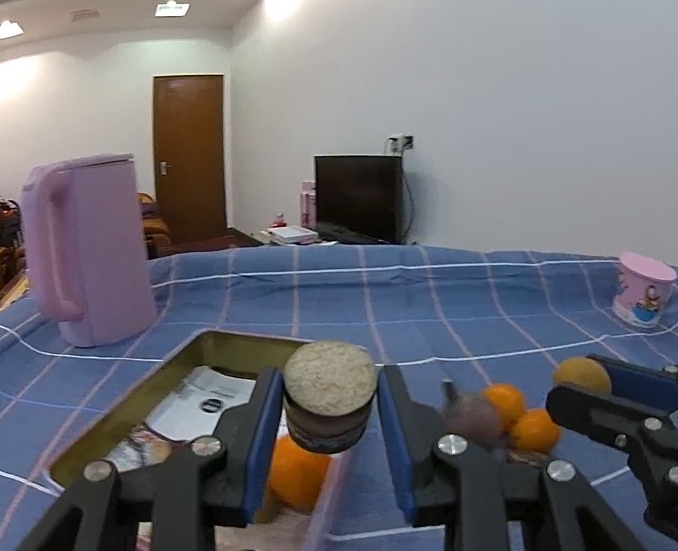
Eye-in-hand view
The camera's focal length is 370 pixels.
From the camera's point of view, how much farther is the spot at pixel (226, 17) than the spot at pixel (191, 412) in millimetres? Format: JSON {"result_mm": 3174}
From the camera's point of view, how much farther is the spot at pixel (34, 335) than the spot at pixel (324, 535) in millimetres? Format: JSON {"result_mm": 201}
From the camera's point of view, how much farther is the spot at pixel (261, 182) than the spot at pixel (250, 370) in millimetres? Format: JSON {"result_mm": 3199}
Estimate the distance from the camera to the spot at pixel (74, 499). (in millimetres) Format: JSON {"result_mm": 51}
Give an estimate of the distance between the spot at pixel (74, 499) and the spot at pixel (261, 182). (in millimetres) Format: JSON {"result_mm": 3662}
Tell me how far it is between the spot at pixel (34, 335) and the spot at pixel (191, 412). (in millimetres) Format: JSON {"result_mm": 273}
